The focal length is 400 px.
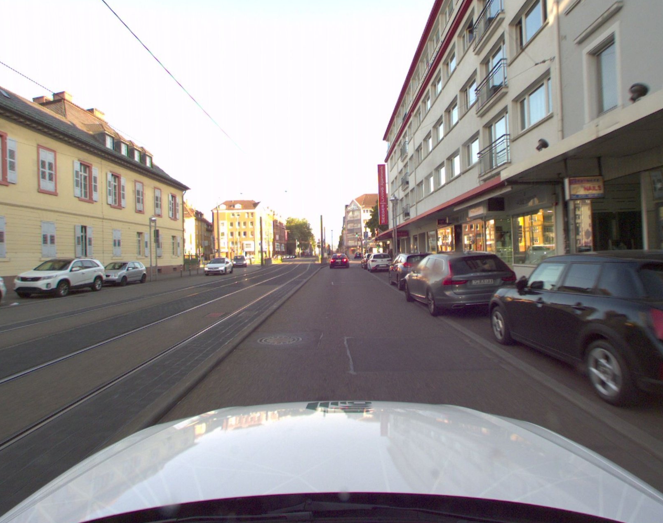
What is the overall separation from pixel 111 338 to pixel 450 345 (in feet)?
19.9

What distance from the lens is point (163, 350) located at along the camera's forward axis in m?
6.34

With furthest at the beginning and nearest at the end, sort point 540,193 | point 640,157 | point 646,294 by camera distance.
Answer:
point 540,193 → point 640,157 → point 646,294

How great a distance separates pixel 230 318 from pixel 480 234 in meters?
15.7

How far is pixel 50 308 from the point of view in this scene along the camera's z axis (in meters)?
14.1

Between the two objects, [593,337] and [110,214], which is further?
[110,214]

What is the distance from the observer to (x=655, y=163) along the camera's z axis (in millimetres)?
8032

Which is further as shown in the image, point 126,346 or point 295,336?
point 295,336

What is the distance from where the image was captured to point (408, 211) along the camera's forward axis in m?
38.2

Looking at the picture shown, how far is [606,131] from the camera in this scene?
689 centimetres

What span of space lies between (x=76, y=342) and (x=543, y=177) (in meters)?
11.7

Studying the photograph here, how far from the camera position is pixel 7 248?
20.0 metres

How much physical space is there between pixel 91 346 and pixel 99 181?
83.0 ft

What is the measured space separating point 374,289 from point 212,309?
7.90 m

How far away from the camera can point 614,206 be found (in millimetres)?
10860

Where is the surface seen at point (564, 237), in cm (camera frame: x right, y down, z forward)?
(668, -69, 1139)

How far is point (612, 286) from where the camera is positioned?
399 cm

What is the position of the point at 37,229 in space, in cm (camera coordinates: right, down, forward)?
(-1616, -176, 2207)

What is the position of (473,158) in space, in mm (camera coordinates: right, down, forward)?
(7174, -5115, 19881)

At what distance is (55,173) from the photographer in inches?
922

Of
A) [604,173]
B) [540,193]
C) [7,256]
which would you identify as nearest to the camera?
[604,173]

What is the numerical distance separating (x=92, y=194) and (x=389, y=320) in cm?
2564

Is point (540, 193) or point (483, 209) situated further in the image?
point (483, 209)
